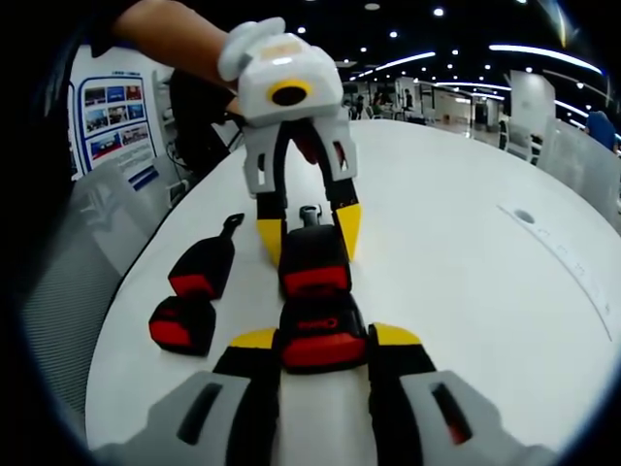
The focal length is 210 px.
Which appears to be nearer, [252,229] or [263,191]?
[263,191]

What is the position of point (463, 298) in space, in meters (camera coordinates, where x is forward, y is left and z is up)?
(0.129, -0.116, -0.049)

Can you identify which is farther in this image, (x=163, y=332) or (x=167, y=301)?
(x=167, y=301)

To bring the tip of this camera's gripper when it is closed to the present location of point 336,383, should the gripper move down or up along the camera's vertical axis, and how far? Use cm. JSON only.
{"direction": "down", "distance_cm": 2.5}

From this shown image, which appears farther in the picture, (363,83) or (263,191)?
(363,83)

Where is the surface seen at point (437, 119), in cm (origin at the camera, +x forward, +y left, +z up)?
(434.9, -332.0, 330.7)

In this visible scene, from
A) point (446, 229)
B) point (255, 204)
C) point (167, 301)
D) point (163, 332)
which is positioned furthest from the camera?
point (255, 204)

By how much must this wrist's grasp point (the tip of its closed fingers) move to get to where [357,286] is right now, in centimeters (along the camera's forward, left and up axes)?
(3.4, -2.7, 2.2)

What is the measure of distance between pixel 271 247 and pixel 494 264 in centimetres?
21.9

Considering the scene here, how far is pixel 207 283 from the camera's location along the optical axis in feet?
0.490

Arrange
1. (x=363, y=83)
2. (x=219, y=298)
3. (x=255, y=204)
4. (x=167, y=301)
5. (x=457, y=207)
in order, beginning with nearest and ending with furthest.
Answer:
(x=167, y=301)
(x=219, y=298)
(x=457, y=207)
(x=255, y=204)
(x=363, y=83)

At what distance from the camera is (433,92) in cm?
401.3

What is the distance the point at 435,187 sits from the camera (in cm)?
29.4

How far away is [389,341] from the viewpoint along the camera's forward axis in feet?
0.275

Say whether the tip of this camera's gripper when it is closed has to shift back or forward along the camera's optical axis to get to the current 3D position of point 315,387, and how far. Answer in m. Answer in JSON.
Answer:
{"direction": "back", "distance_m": 0.027}

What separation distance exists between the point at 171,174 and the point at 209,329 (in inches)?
81.61

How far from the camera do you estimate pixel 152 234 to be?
0.974 feet

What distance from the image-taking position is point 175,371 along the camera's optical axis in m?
0.103

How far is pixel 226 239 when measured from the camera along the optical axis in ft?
0.666

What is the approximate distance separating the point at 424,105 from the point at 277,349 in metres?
6.458

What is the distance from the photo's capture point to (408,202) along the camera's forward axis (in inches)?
10.26

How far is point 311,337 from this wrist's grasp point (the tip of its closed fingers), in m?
0.028

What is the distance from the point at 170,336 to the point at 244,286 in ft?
0.271

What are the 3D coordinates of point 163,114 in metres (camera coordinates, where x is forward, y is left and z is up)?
(1.534, 1.812, 1.443)

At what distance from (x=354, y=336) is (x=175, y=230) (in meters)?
0.334

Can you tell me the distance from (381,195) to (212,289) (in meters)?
0.248

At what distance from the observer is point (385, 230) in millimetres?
216
